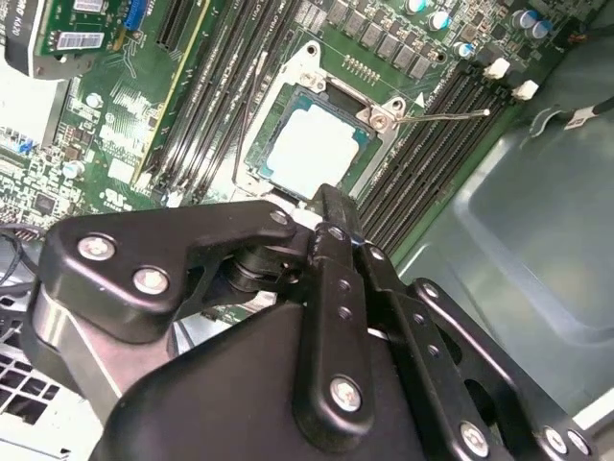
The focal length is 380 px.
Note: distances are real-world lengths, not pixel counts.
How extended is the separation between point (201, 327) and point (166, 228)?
239mm

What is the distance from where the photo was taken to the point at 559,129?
0.191m

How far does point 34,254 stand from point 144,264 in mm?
256

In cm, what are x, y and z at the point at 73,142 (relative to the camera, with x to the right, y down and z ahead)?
(-13.8, -5.1, 22.4)

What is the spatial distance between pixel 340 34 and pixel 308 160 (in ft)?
0.227

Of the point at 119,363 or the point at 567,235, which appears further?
the point at 567,235

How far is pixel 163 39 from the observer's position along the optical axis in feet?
0.651

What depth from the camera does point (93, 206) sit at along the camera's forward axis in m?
0.243

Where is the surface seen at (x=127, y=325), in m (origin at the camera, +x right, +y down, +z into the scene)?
(-0.030, 0.016, 0.064)

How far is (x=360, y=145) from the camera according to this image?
220 mm

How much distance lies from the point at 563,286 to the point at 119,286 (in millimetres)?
156

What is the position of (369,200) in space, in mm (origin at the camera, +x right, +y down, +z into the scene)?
(41, -18, 240)

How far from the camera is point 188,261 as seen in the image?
8.4 cm

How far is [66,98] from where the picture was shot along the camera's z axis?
0.697 ft

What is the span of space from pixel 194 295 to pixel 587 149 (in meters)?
0.179

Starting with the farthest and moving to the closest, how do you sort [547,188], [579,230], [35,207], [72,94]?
[35,207]
[72,94]
[547,188]
[579,230]

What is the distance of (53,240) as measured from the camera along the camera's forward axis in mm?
66

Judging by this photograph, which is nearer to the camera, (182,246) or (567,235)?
(182,246)

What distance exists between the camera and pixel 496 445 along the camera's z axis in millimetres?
68

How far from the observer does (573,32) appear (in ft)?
0.646

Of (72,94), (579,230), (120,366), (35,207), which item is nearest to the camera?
(120,366)

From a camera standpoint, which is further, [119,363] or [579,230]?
[579,230]

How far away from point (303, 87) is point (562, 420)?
18.3 cm
